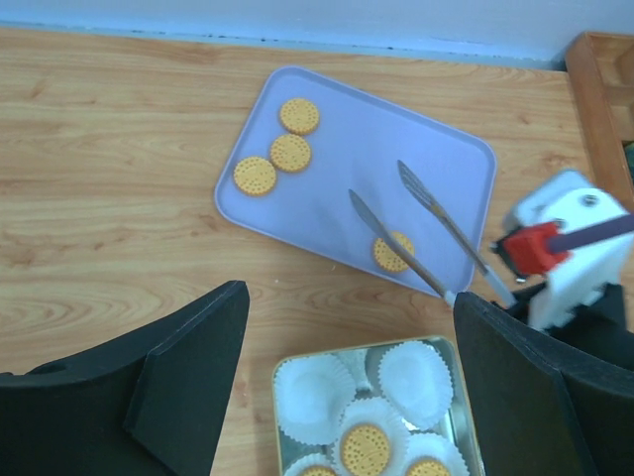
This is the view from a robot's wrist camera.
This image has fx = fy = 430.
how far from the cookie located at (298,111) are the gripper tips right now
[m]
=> 0.416 metres.
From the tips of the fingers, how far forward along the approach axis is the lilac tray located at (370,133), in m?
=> 0.370 metres.
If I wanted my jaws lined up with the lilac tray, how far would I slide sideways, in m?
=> Right by 0.018 metres.
